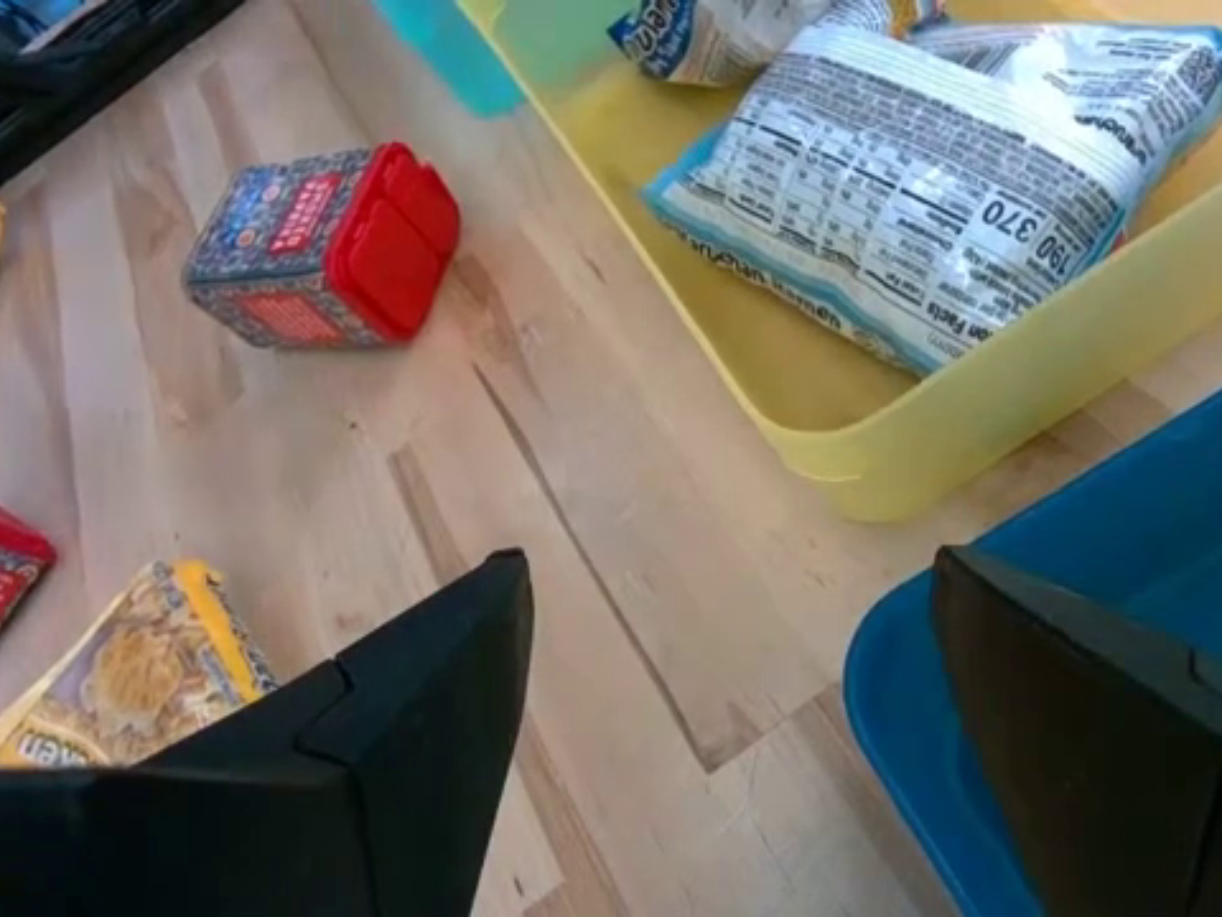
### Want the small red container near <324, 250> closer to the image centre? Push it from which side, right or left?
Left.

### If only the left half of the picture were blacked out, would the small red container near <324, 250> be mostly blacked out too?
Yes.

